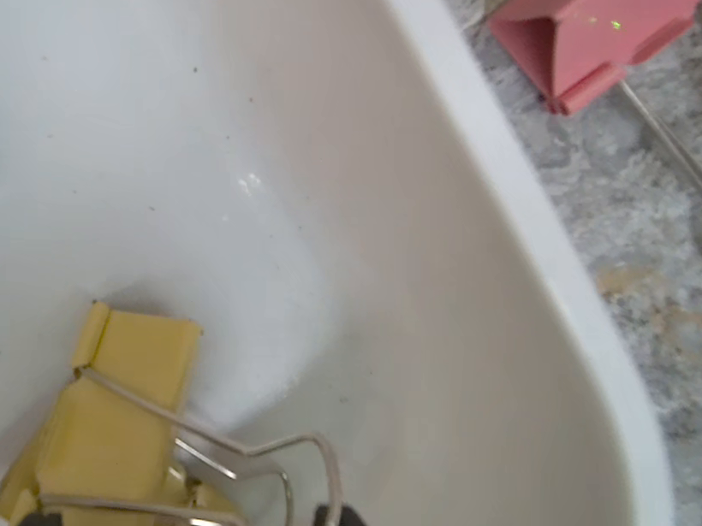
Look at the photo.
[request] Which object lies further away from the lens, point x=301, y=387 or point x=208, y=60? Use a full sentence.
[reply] Of point x=301, y=387 and point x=208, y=60, the one sitting further away is point x=301, y=387.
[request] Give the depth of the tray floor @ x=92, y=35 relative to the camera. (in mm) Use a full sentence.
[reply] The z-distance from the camera to the tray floor @ x=92, y=35 is 106mm.
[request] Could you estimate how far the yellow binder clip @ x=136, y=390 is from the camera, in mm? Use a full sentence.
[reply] The distance from the camera to the yellow binder clip @ x=136, y=390 comes out to 103mm.
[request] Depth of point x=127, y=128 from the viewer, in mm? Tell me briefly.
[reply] Looking through the camera, point x=127, y=128 is about 112mm away.
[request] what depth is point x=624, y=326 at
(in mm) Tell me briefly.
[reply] The depth at point x=624, y=326 is 164mm.
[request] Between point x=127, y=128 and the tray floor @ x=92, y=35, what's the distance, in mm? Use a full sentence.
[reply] As the crow flies, point x=127, y=128 to the tray floor @ x=92, y=35 is 19mm.
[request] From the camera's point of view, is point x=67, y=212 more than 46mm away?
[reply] Yes.
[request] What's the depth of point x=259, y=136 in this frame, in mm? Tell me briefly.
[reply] The depth at point x=259, y=136 is 119mm.
